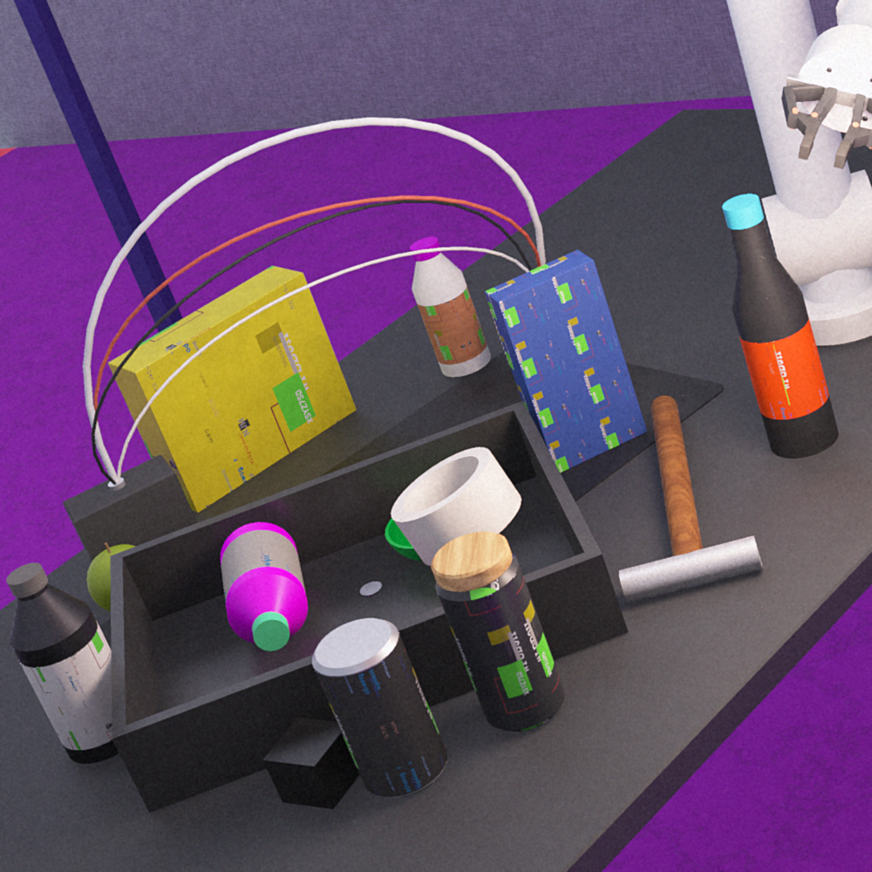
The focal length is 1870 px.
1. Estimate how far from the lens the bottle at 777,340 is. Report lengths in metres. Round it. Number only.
1.6
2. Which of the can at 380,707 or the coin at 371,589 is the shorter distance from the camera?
can
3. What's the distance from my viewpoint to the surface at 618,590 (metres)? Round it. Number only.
1.5
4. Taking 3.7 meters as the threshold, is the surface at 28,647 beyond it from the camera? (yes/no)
no
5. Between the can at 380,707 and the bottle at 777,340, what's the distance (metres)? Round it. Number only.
0.5
